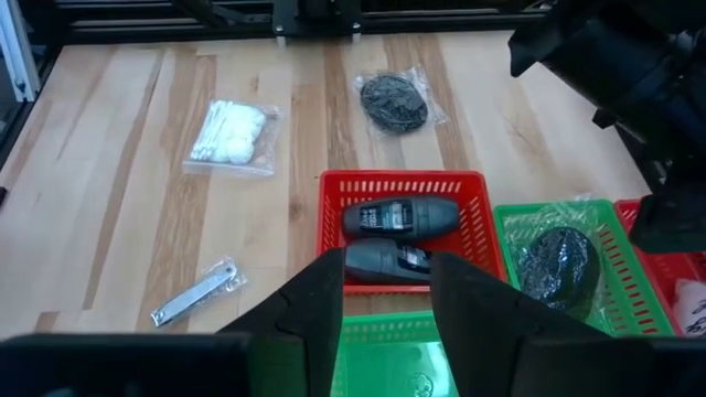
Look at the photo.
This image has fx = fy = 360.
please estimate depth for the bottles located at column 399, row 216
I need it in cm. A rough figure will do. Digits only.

33

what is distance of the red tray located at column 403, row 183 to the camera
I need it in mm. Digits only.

344

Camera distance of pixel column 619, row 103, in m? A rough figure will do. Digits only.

0.22

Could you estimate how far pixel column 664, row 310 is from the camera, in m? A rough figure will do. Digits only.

0.27

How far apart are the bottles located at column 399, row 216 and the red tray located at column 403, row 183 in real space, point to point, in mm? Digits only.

34

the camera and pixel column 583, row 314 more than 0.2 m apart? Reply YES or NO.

YES

